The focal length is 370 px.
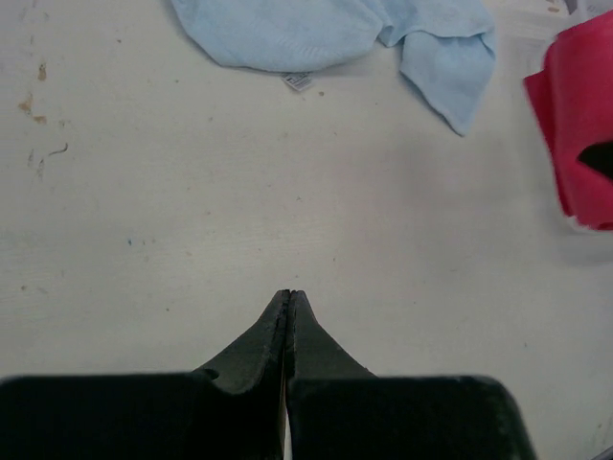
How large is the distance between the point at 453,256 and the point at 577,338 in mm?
239

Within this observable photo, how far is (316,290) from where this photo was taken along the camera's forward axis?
14.32 inches

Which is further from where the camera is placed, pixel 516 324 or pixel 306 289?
pixel 516 324

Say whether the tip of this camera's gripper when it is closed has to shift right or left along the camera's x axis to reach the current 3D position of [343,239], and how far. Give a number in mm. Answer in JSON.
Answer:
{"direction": "right", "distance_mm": 40}

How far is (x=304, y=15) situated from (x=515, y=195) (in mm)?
359

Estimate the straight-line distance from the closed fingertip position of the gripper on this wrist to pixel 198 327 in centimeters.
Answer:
19.5

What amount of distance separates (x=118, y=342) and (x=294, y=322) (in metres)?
0.240

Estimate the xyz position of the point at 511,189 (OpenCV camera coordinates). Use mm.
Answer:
(273, -60, 508)

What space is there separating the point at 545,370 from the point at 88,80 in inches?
23.57

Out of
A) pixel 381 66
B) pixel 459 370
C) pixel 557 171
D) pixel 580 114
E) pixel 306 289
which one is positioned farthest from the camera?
pixel 381 66

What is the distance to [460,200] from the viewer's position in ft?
1.523

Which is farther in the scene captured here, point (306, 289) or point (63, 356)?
point (306, 289)

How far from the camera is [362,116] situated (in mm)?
425

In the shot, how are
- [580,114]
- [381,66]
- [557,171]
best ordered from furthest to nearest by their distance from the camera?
[381,66] → [557,171] → [580,114]

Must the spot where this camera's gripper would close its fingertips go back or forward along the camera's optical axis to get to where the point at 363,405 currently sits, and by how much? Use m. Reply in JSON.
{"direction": "back", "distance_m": 0.116}

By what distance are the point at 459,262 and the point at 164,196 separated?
1.098ft

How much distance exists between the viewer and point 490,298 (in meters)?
0.456

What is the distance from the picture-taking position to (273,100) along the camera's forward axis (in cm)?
38.2

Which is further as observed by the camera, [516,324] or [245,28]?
[516,324]

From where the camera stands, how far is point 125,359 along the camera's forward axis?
0.288 meters

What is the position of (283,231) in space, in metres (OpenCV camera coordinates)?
(-0.028, -0.002, 0.361)

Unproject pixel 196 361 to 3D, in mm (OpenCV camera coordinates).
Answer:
(-96, 107, 309)

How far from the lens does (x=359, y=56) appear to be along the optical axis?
0.397 meters

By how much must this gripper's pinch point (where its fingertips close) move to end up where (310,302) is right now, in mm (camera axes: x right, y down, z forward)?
(6, 42, 211)

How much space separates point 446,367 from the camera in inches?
16.20

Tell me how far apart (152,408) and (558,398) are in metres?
0.588

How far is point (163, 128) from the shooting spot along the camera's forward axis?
331mm
